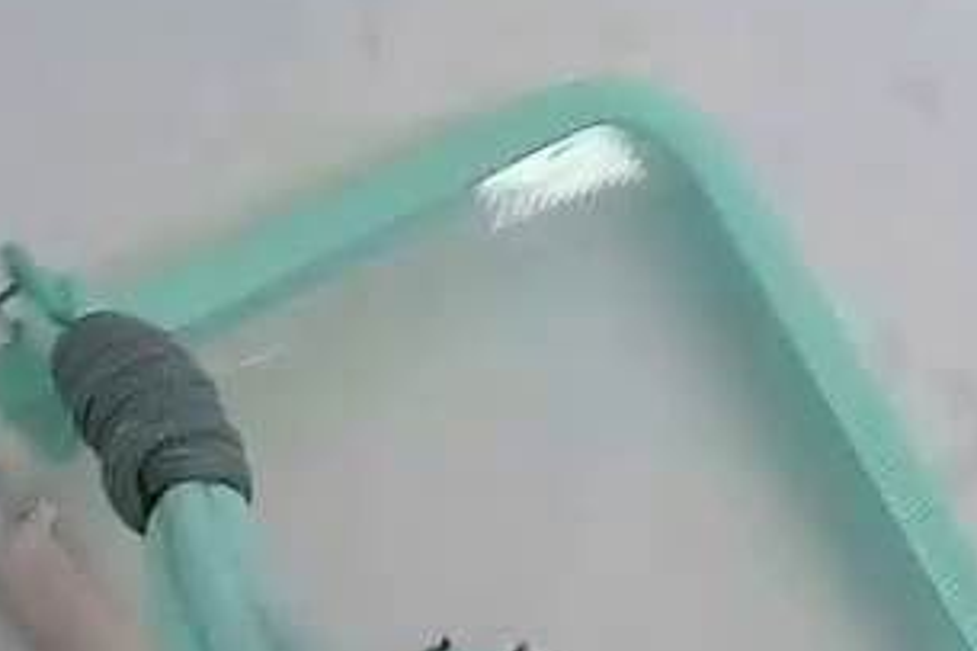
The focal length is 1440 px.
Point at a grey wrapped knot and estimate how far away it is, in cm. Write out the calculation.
Position in the image: (145, 396)
Opposite edges: (86, 445), (214, 384)
Size in the image = √((214 - 86)² + (445 - 384)²) = 142 px
Real size ≈ 1.6 cm
Depth = focal length × real size / size in the image = 1440 × 1.6 / 142 = 16.2 cm
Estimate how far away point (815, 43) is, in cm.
25.5
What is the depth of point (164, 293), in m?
0.26
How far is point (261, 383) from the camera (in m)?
0.25
